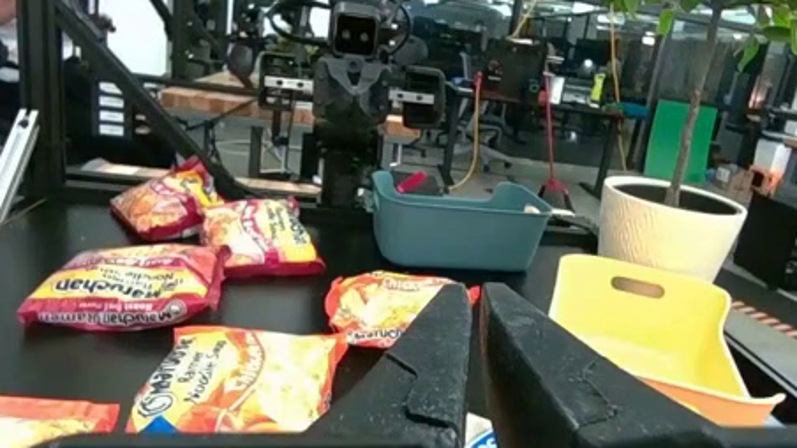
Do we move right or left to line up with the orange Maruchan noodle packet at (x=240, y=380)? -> Pretty sure it's left.
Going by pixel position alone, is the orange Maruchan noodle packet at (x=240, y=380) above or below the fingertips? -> The orange Maruchan noodle packet at (x=240, y=380) appears below the fingertips in the picture.
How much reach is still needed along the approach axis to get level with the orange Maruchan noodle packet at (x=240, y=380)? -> 7.3 in ahead.
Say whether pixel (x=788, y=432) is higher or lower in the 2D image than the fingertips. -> Pixel (x=788, y=432) is lower in the 2D image.
